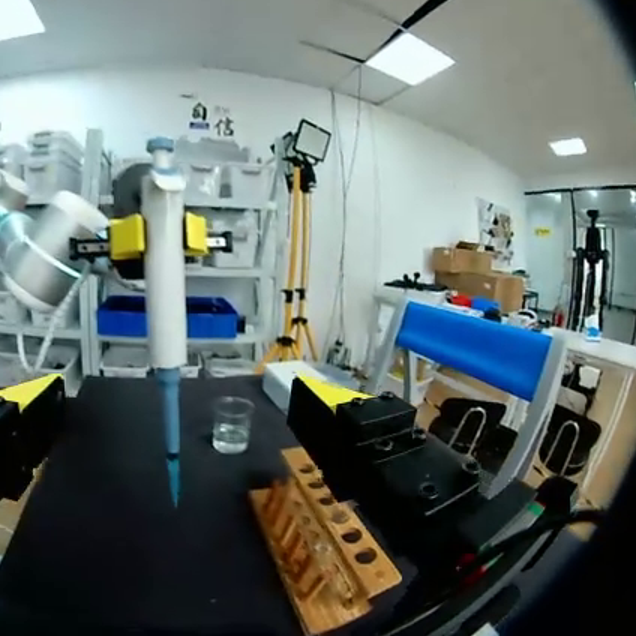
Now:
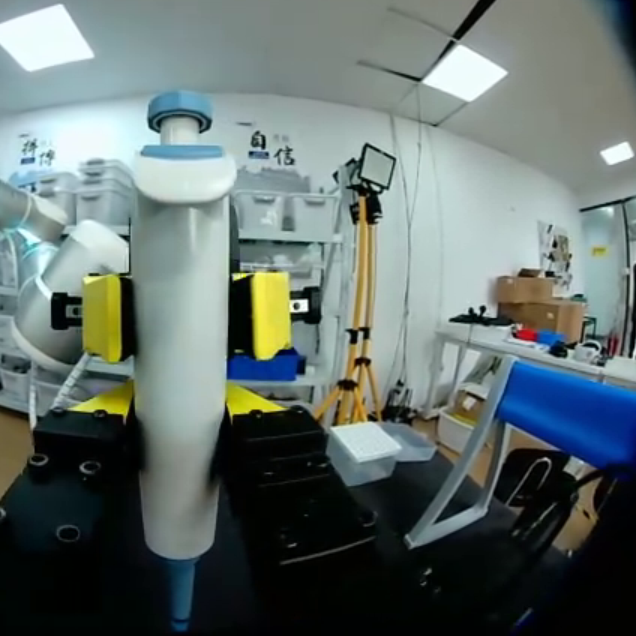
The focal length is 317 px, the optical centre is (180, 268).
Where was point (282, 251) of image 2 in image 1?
[220, 216]
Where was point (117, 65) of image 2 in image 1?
[66, 40]
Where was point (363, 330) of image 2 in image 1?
[299, 291]
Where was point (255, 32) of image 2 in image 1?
[204, 11]
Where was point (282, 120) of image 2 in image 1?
[224, 93]
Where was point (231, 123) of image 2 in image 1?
[175, 96]
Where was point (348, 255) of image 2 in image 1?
[283, 222]
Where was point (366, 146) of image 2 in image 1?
[303, 121]
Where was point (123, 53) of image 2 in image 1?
[73, 28]
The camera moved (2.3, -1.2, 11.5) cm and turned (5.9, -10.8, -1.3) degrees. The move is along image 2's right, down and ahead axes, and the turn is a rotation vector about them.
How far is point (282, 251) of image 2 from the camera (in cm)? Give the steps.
In image 1: (220, 216)
Lens distortion: small
Corrected for the turn = (220, 216) rotated by (-5.9, 10.8, 1.3) degrees = (283, 249)
Disparity in y = 249 - 251 = -2 px, too small to triangulate
Estimated depth ≈ 205.8 cm
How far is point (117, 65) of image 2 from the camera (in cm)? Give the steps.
In image 1: (66, 40)
Lens distortion: too large to triangulate
Estimated depth ≈ 199.4 cm
